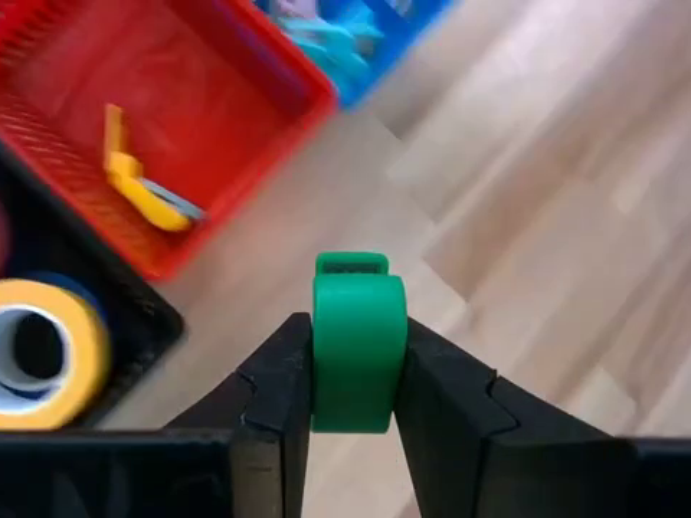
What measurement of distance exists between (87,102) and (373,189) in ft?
0.529

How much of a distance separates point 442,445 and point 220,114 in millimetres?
219

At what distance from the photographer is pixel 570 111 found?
316mm

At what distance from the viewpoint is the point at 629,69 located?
333mm

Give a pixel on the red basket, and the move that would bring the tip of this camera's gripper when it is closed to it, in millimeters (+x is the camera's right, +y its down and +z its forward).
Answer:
(261, 87), offset (-45, -110, 132)

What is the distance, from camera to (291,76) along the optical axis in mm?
209

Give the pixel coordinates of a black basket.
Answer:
(138,310)

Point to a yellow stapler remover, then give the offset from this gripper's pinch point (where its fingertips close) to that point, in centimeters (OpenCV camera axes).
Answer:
(143, 180), offset (-10.1, -5.9, 11.4)

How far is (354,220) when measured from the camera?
0.268 meters

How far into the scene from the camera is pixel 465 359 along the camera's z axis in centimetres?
8.2

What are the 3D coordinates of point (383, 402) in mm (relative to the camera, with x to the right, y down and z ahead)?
(8, 29, 95)

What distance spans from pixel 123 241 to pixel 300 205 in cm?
10.3

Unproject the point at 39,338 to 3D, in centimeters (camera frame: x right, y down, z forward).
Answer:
(-14.2, 3.7, 20.4)

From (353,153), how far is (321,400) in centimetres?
20.1

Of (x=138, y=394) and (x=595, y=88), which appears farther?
(x=595, y=88)

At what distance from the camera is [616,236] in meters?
0.311

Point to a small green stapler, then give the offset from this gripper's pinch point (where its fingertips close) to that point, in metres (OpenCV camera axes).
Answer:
(357, 343), offset (0.001, -0.004, -0.022)

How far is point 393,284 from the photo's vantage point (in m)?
0.092

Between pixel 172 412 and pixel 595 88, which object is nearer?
pixel 172 412

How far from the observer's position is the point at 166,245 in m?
0.223

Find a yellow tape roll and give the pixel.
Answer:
[16,353]

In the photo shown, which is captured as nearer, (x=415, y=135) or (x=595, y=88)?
(x=415, y=135)
